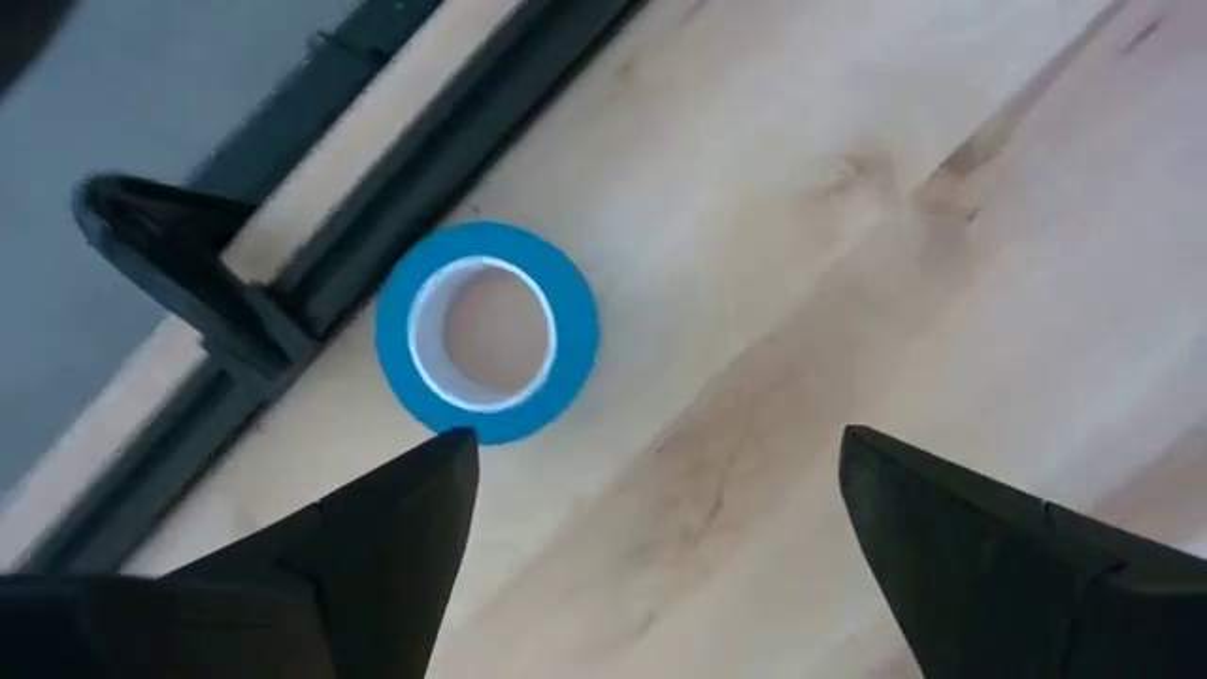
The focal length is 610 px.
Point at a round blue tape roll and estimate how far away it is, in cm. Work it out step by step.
Pixel: (476, 246)
Edge pixels: (385, 283), (583, 382)
Size in pixels = sqrt((583 - 385)^2 + (382 - 283)^2) = 221 px
Actual size ≈ 6.0 cm
Depth = focal length * actual size / size in pixels = 610 * 6.0 / 221 = 16.6 cm
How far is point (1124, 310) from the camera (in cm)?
17.4
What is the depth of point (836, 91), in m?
0.176
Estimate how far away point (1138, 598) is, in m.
0.054
